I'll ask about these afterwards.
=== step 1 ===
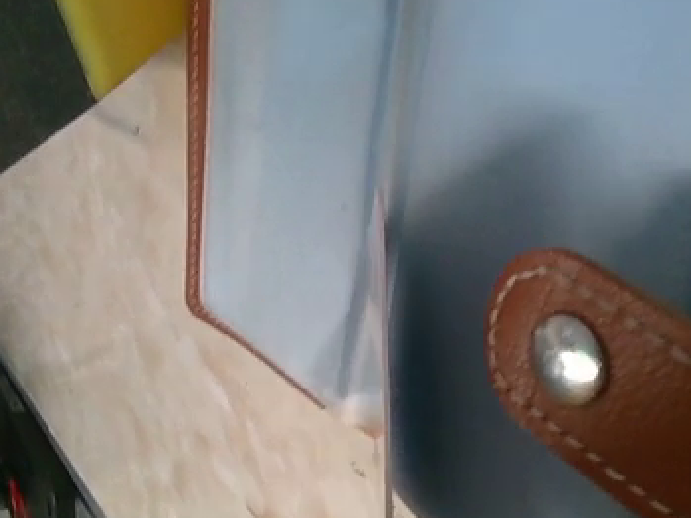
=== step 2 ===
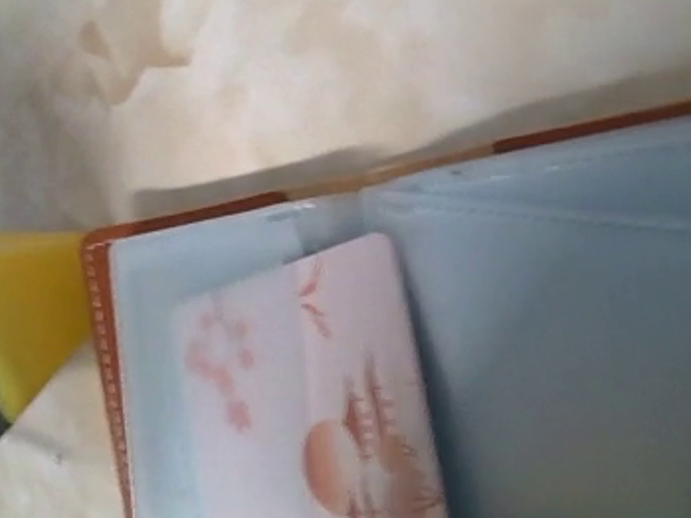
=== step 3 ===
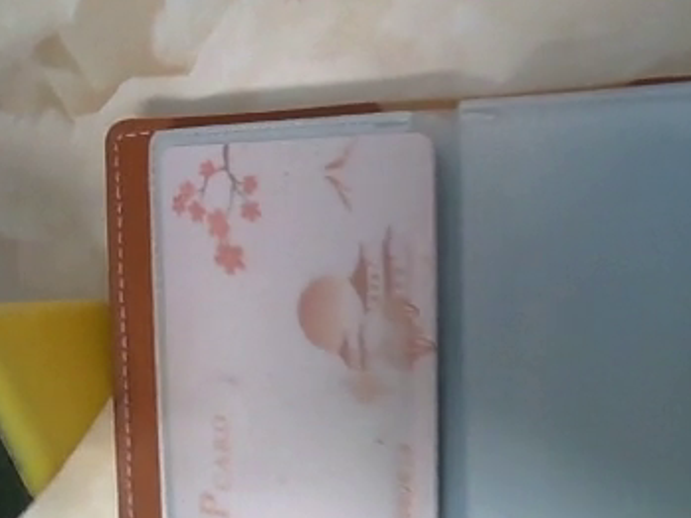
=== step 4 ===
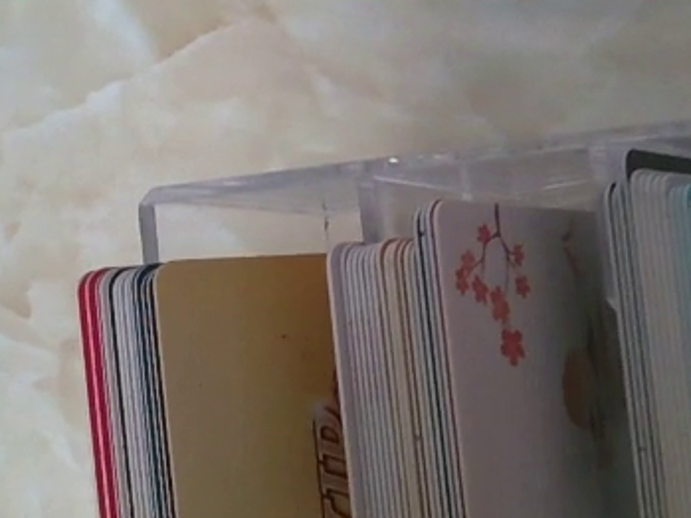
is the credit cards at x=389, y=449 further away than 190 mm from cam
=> no
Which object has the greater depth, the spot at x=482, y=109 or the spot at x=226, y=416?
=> the spot at x=482, y=109
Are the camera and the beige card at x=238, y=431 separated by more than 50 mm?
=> yes
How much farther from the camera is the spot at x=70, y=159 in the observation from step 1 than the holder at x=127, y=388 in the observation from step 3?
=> 160 mm
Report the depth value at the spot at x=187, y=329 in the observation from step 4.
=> around 105 mm
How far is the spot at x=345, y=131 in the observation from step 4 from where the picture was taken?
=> around 176 mm
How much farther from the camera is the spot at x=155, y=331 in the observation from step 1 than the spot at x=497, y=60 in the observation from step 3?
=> 138 mm
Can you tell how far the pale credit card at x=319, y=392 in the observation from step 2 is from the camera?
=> around 110 mm
